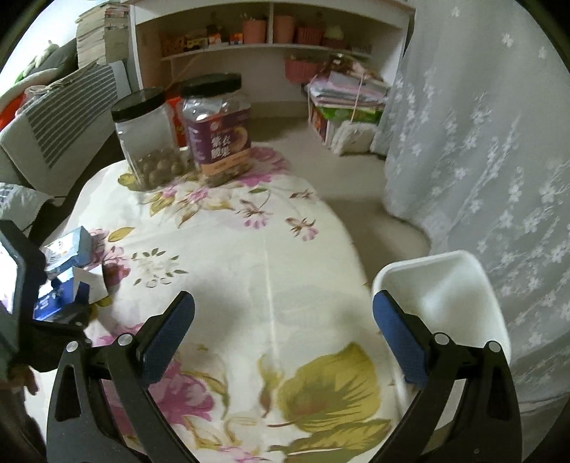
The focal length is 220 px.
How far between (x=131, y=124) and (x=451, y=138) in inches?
25.31

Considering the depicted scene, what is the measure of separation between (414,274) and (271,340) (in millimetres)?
219

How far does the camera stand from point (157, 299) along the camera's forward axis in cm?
21.4

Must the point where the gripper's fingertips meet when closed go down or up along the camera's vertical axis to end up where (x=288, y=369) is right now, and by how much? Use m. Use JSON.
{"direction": "down", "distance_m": 0.094}

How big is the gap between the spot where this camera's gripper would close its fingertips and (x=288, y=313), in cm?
10.0

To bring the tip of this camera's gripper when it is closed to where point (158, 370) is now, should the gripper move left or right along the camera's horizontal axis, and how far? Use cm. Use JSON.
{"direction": "left", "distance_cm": 5.2}

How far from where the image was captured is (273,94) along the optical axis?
1017 millimetres

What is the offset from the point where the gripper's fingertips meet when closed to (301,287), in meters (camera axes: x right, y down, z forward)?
(0.017, 0.024, 0.107)

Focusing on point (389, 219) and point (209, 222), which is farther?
point (389, 219)

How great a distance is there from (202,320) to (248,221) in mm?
142

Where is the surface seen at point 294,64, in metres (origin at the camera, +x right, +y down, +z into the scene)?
(0.043, -0.776, 0.800)

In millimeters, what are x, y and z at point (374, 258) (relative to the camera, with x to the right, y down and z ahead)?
(247, 72, 570)

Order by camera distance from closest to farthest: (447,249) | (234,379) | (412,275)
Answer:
(234,379), (412,275), (447,249)

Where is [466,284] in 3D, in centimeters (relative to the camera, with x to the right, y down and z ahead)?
(31.3, 8.9, 27.7)

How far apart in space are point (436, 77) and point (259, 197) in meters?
0.50

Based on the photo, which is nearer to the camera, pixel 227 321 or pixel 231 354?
pixel 231 354

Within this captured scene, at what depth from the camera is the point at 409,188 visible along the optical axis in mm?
549

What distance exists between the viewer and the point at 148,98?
0.22 metres

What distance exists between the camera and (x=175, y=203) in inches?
12.00

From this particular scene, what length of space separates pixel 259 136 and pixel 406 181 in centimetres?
70.9

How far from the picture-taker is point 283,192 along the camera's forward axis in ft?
1.08

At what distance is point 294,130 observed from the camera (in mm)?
1027

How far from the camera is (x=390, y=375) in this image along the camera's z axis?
6.75 inches

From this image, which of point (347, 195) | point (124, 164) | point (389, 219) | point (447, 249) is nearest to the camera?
point (124, 164)

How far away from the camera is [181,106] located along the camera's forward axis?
25.4 cm

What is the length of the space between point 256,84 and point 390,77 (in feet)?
2.19

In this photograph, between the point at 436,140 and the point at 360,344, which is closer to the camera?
the point at 360,344
